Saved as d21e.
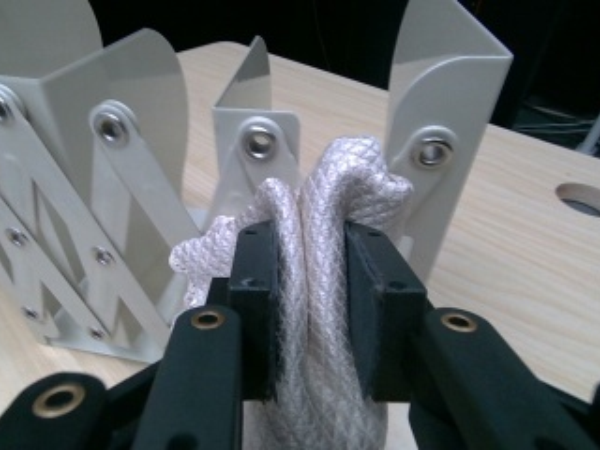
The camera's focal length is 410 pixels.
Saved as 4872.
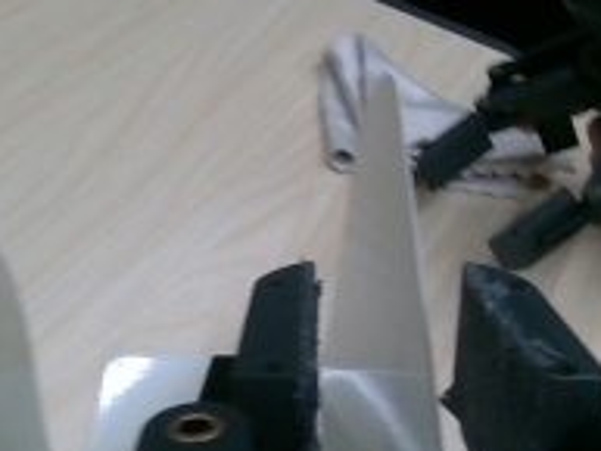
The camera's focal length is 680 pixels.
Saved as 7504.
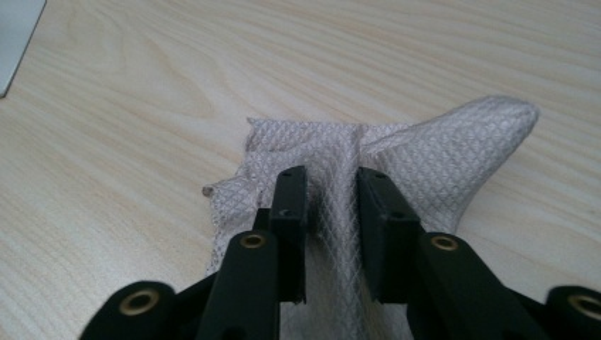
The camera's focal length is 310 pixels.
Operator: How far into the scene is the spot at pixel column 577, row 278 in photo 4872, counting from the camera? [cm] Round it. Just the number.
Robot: 35
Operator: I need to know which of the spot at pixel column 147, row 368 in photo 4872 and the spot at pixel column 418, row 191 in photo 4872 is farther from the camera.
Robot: spot at pixel column 418, row 191 in photo 4872
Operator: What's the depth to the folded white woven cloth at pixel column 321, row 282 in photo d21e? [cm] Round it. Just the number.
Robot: 8
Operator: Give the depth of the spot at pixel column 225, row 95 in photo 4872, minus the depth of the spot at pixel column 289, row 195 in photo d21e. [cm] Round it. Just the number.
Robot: 35
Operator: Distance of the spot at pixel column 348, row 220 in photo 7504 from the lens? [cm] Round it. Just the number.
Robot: 9
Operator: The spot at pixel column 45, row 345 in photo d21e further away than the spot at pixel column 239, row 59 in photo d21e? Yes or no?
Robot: no
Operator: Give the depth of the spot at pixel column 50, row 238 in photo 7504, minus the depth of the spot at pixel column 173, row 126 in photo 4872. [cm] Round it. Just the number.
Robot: -29
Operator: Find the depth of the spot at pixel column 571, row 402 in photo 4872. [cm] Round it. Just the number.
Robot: 7
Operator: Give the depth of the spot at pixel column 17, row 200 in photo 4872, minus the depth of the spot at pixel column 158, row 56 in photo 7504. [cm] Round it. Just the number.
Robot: 19
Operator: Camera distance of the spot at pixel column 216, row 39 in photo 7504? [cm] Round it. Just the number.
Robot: 16
